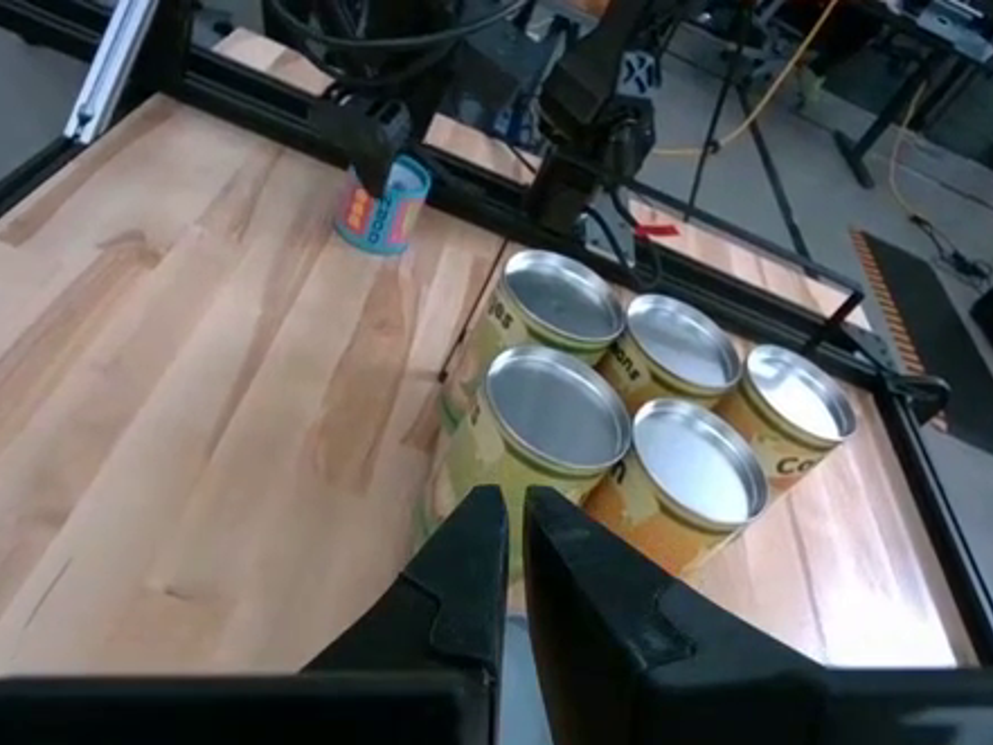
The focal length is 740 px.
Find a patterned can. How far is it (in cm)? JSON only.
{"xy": [786, 408], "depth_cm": 37.5}
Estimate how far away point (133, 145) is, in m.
0.56
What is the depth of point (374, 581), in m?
0.38
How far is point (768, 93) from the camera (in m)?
3.77
